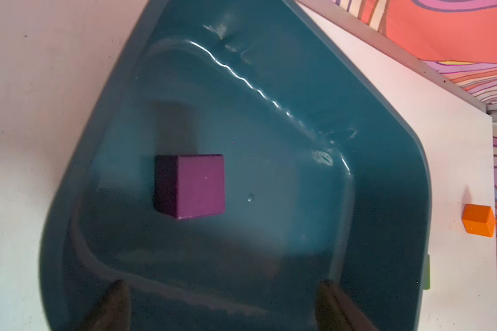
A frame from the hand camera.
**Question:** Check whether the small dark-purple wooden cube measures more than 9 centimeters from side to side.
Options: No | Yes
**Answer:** No

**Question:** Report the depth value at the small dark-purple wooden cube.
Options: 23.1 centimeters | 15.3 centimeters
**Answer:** 15.3 centimeters

